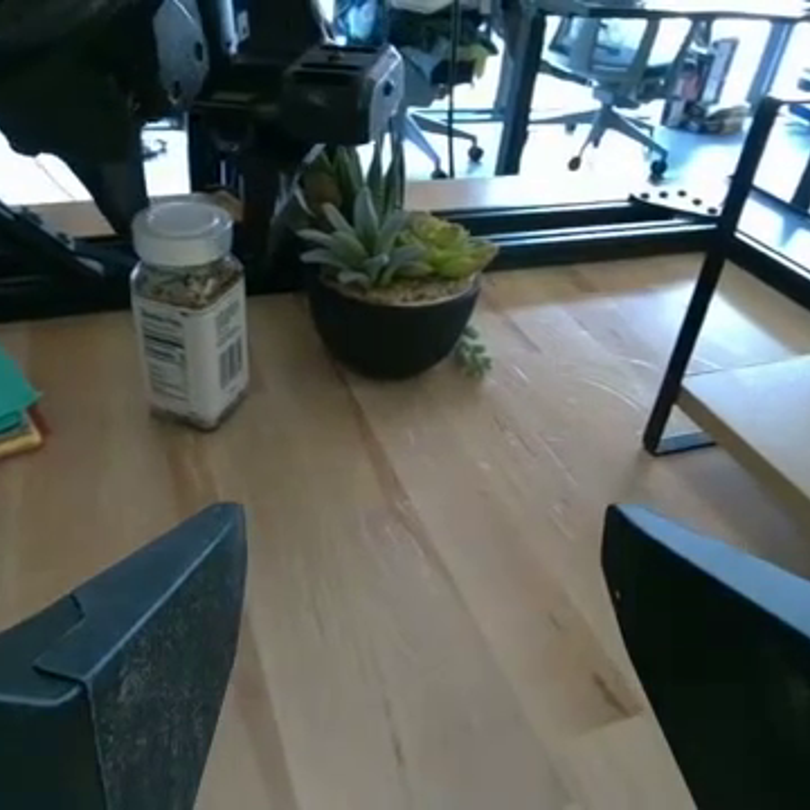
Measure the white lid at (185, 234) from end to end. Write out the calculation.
Actual size ≈ 4.3 cm
Edge pixels: (133, 234), (230, 234)
Size in pixels = 230 - 133 = 97 px
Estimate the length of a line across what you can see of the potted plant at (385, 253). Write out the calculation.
Actual size ≈ 10.7 cm
Edge pixels: (303, 256), (496, 250)
Size in pixels = sqrt((496 - 303)^2 + (256 - 250)^2) = 193 px
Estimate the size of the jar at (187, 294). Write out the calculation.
Actual size ≈ 11.2 cm
Edge pixels: (184, 200), (193, 423)
Size in pixels = sqrt((193 - 184)^2 + (423 - 200)^2) = 223 px
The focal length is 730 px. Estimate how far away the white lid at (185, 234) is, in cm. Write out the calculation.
Distance = focal length * actual size / size in pixels = 730 * 4.3 / 97 = 32.4 cm
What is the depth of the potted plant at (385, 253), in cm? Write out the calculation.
Distance = focal length * actual size / size in pixels = 730 * 10.7 / 193 = 40.5 cm
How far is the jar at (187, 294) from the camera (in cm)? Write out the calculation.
Distance = focal length * actual size / size in pixels = 730 * 11.2 / 223 = 36.7 cm
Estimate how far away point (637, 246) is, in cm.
58.7
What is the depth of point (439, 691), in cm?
26.9
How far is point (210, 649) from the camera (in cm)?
8.9
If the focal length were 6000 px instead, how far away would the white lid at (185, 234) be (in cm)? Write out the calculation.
Distance = focal length * actual size / size in pixels = 6000 * 4.3 / 97 = 266.0 cm
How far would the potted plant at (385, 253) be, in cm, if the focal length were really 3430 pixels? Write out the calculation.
Distance = focal length * actual size / size in pixels = 3430 * 10.7 / 193 = 190.2 cm
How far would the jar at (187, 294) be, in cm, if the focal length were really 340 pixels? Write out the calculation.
Distance = focal length * actual size / size in pixels = 340 * 11.2 / 223 = 17.1 cm
